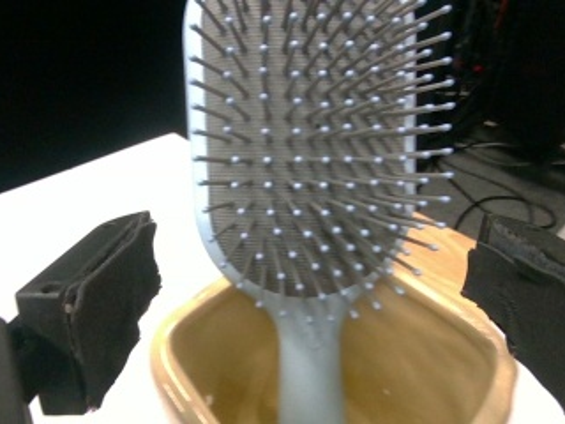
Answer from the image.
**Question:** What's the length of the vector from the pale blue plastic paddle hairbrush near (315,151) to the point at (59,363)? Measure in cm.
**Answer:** Roughly 6.8cm.

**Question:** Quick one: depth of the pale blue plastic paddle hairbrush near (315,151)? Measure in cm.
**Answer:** Roughly 9.4cm.

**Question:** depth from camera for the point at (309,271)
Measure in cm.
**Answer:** Roughly 9.5cm.

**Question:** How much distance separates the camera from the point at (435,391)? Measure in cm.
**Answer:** Roughly 13.2cm.

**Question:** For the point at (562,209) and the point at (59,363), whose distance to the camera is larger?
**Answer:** The point at (562,209).

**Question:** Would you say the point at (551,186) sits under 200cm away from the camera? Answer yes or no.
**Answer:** Yes.

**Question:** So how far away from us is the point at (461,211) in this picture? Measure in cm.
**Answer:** Roughly 141.0cm.

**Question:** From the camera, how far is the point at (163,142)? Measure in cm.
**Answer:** Roughly 43.9cm.

